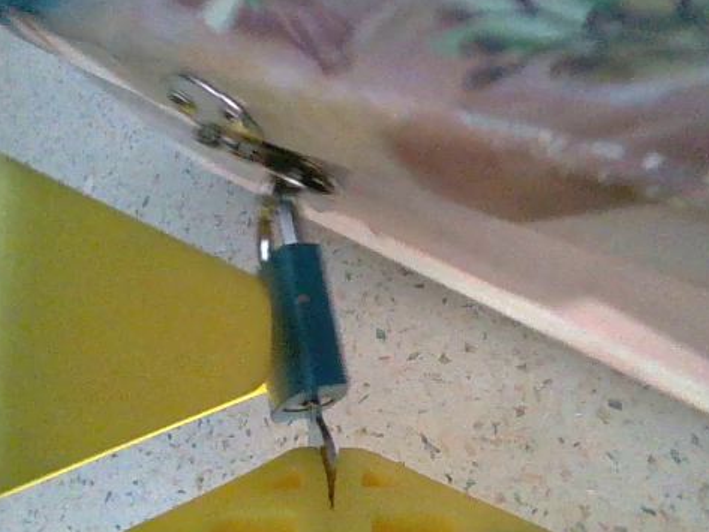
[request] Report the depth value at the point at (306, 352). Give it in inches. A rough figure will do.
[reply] Around 3 inches
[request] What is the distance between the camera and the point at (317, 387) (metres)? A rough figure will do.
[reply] Around 0.09 metres
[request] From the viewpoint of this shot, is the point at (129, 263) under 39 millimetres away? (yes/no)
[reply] No
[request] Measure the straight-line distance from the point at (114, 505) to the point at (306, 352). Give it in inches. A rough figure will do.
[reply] Around 6 inches
